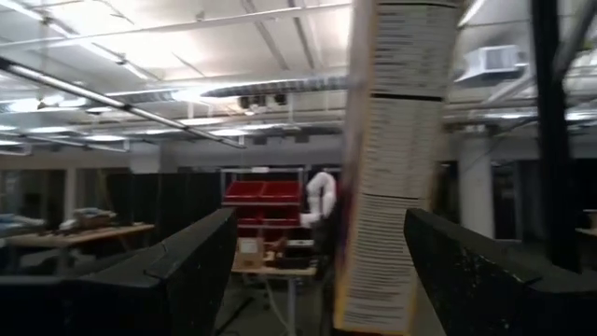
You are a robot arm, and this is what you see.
Locate any box and estimate the distance from the camera (m).
(392, 168), 0.187 m
